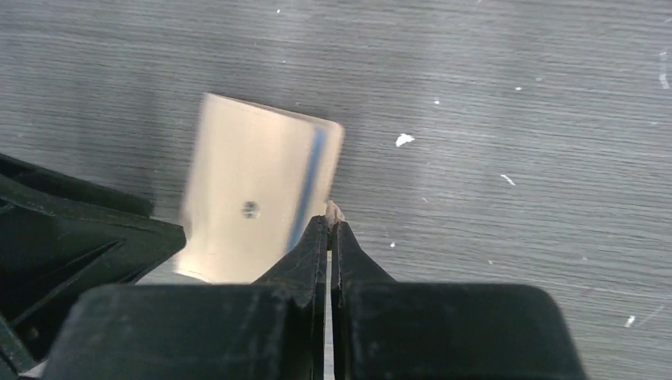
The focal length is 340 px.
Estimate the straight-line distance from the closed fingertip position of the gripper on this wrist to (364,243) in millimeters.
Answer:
64

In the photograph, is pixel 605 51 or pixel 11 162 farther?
pixel 605 51

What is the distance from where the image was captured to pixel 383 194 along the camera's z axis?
0.663ft

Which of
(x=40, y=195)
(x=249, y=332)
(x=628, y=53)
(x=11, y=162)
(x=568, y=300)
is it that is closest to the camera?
(x=249, y=332)

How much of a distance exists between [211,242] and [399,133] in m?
0.13

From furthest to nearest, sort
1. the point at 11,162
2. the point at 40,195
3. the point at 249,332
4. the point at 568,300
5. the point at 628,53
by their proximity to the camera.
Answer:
the point at 568,300, the point at 628,53, the point at 11,162, the point at 40,195, the point at 249,332

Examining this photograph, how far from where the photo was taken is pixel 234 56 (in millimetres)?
188

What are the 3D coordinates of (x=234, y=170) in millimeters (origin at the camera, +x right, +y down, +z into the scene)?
(-58, -12, 190)

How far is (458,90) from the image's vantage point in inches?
7.43

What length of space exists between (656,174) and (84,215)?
0.29 meters

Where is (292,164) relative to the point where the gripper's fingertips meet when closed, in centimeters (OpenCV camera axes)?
(-2.2, -3.1, 3.6)

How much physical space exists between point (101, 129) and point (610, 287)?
0.32 metres

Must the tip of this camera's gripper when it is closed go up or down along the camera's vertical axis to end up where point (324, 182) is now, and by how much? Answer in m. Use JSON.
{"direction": "up", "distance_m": 0.022}

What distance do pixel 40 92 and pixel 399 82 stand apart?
20.5cm

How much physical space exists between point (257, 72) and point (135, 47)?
0.07m

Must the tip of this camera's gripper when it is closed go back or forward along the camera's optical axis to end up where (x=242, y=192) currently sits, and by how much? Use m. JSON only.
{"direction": "forward", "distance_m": 0.042}

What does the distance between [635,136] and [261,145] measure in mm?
209

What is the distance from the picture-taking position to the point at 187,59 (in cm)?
18.9

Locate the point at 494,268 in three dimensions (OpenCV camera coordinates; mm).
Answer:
(96, 48, 210)

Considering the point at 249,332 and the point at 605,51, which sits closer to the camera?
the point at 249,332

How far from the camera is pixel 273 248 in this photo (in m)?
0.20

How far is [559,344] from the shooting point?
32mm

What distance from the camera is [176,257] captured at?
20.9 cm

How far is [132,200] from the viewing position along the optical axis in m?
0.20

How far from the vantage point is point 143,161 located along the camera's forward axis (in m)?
0.20

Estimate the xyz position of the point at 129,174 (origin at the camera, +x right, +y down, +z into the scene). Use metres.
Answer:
(-0.125, -0.010, 0.204)

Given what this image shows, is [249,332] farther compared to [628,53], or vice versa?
[628,53]
